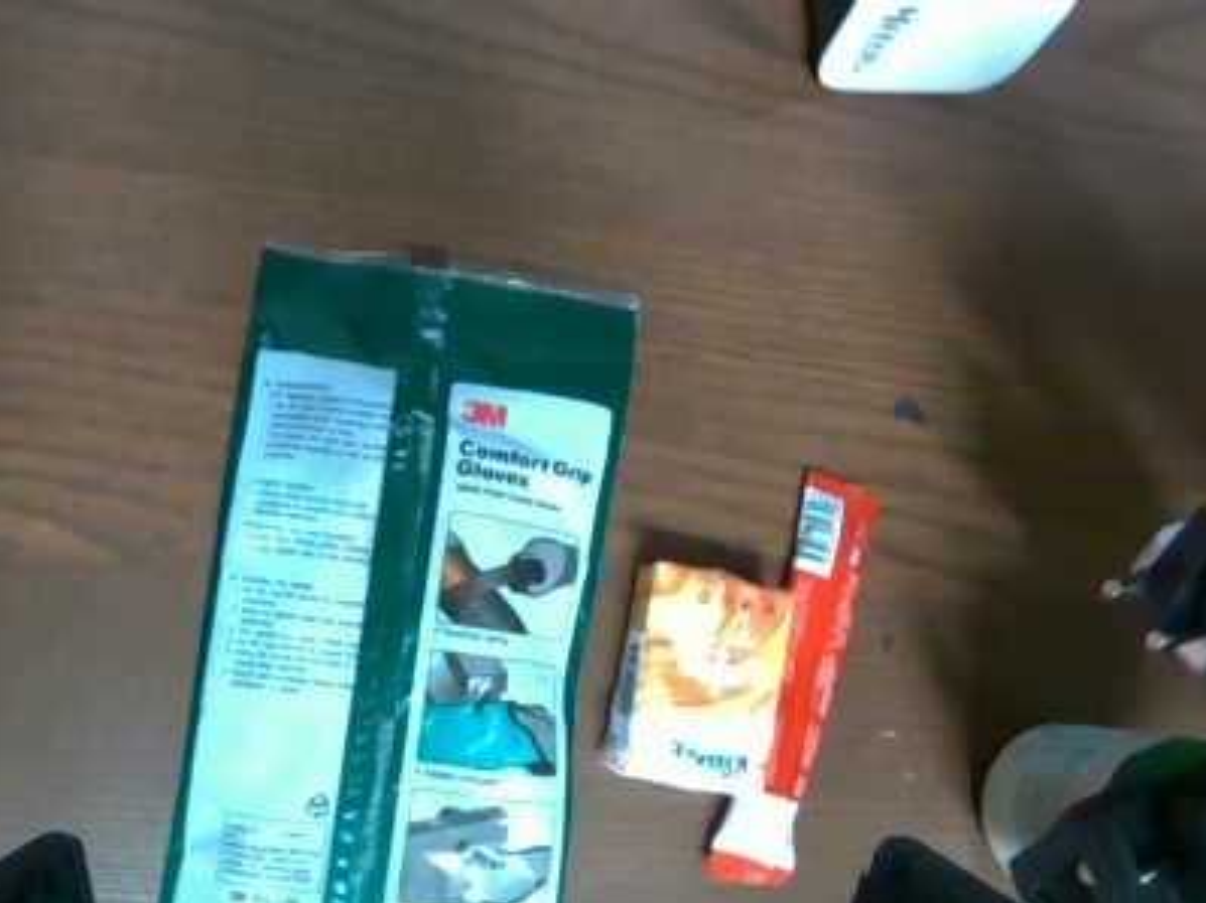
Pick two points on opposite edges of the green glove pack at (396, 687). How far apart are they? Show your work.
Physical span ~ 12.8 cm
Endpoints: (201, 663), (573, 709)
Apparent span = sqrt((573 - 201)**2 + (709 - 663)**2) = 375 px
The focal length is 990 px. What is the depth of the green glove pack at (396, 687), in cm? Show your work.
Distance from the camera = focal length * physical span / apparent span = 990 * 12.8 / 375 = 33.8 cm
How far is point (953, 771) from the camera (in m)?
0.377
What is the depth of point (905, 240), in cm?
39.8
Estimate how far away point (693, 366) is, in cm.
37.8
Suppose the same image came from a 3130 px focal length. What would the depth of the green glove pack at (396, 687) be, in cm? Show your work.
Distance from the camera = focal length * physical span / apparent span = 3130 * 12.8 / 375 = 106.8 cm
